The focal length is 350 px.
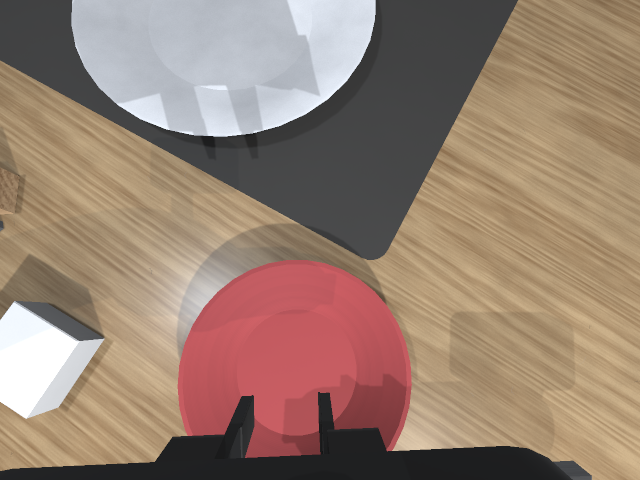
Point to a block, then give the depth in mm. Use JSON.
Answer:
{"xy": [41, 356], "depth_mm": 210}

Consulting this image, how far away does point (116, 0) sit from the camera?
285mm

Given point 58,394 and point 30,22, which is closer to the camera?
point 58,394

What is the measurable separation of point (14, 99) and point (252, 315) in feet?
0.855

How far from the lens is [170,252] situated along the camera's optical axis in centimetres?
25.4

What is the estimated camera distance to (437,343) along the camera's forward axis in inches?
9.57

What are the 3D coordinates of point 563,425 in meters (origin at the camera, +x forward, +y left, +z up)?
(0.233, -0.163, -0.124)

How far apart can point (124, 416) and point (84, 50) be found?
267mm

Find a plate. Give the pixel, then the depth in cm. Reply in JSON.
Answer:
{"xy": [295, 357], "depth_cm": 23.5}

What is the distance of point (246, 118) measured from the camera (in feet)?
0.851

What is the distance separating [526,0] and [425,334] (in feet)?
1.005

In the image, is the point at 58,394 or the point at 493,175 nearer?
the point at 58,394

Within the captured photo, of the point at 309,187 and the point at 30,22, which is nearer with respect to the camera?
the point at 309,187

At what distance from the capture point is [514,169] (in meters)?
0.273

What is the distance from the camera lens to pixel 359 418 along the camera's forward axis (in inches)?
8.78

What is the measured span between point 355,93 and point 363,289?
6.41 inches

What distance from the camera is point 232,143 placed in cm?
27.3

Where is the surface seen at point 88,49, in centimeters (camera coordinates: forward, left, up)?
(26.6, 17.7, 14.6)

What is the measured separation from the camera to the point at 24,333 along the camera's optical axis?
0.213m
